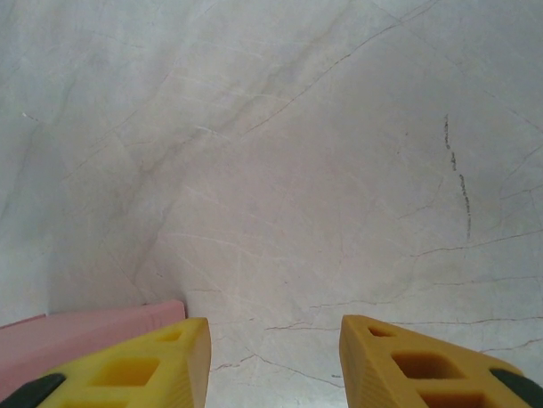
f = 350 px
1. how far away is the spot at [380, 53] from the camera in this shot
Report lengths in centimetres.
14.3 centimetres.
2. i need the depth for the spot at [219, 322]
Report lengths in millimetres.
185 millimetres.
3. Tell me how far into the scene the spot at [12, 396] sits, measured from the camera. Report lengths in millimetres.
58 millimetres.
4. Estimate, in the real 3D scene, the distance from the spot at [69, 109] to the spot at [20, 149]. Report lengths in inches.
3.2 inches.
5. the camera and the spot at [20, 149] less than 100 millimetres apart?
No.
